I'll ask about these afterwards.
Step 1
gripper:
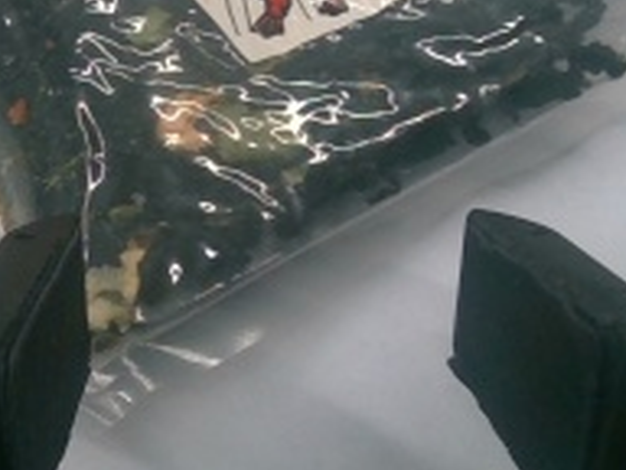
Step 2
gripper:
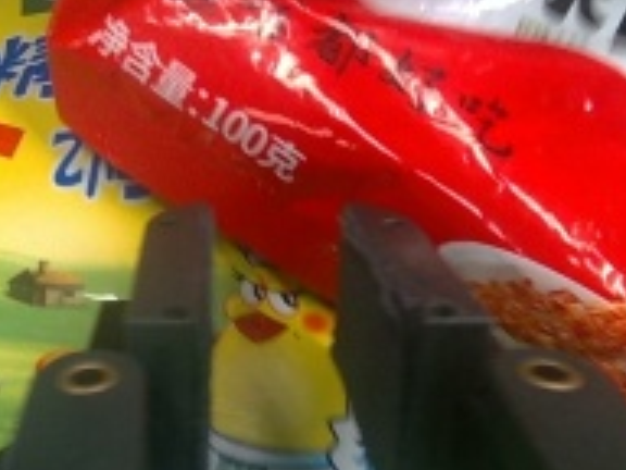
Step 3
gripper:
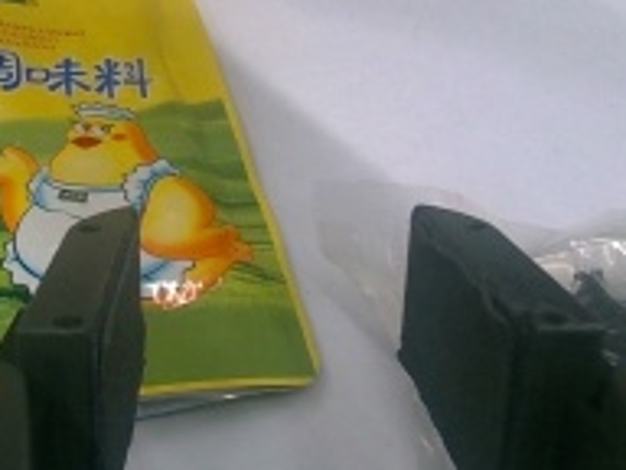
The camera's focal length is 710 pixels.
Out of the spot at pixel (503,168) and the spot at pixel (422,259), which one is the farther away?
spot at pixel (503,168)
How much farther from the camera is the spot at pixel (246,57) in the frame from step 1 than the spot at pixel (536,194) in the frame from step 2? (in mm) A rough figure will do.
49
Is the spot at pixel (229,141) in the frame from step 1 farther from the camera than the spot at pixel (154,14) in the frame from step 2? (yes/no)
yes
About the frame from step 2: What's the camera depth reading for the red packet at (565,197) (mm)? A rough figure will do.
94
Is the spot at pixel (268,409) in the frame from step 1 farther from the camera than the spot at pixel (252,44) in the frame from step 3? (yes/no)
no
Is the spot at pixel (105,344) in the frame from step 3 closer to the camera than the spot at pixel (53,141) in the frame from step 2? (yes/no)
yes
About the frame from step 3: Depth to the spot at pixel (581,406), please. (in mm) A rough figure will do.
77
